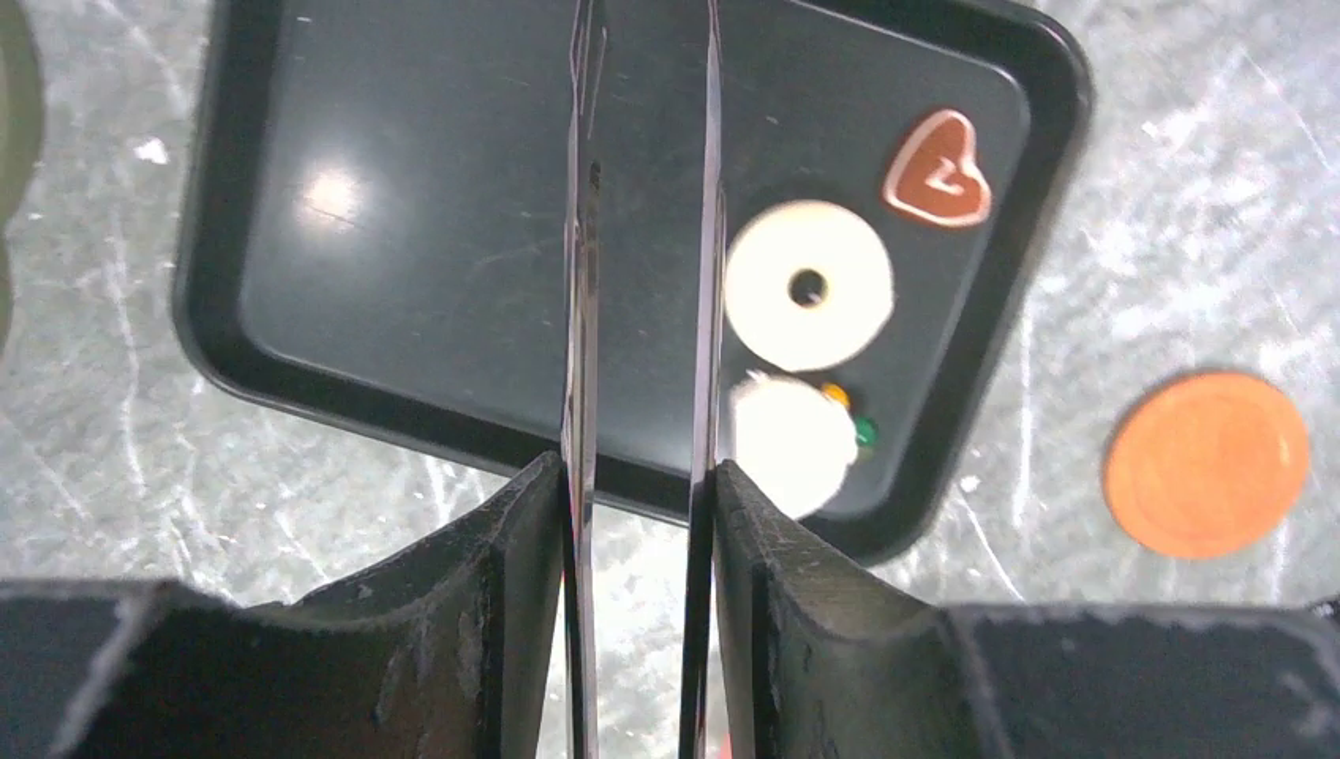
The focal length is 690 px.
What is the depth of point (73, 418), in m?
0.322
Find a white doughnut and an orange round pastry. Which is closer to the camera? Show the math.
White doughnut: at (806, 236), depth ~ 27.3 cm
Orange round pastry: at (1208, 457), depth ~ 31.2 cm
Comparison: 27.3 < 31.2
Closer: white doughnut
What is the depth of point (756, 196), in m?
0.296
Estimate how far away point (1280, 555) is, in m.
0.328
